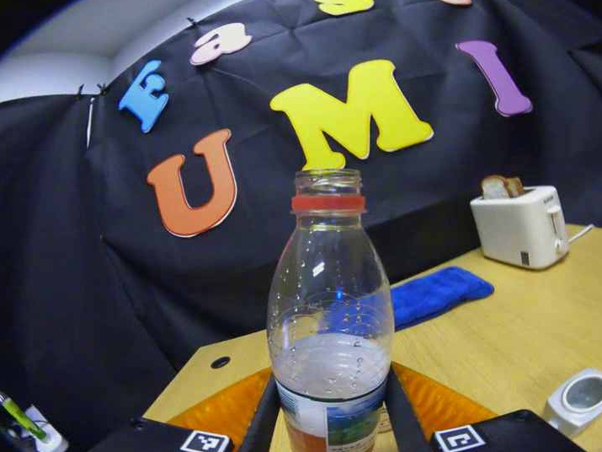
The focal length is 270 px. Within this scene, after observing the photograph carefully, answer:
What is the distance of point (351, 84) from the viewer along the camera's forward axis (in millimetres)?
563

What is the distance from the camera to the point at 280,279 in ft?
0.32

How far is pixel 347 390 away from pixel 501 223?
1.614 feet

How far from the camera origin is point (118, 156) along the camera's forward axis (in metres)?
0.72

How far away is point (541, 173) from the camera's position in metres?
0.50

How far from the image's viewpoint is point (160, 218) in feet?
2.28

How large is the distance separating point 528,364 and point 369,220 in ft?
1.48

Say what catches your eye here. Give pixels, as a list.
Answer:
- clear water bottle [331, 320]
- teapot [581, 399]

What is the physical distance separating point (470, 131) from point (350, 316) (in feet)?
2.18

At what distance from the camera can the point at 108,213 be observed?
71.0 cm

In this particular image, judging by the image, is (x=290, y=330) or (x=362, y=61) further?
(x=362, y=61)

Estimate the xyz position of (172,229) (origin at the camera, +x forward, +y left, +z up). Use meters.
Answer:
(0.688, 0.359, -0.002)

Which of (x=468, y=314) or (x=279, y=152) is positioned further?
(x=279, y=152)

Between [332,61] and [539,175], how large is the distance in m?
0.65

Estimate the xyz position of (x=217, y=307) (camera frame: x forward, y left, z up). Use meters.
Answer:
(0.684, 0.235, -0.245)

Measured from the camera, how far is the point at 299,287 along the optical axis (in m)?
0.09

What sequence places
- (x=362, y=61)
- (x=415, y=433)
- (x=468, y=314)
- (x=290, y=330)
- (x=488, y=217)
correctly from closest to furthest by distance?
(x=415, y=433) < (x=290, y=330) < (x=468, y=314) < (x=488, y=217) < (x=362, y=61)

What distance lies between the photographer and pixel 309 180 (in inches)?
3.87
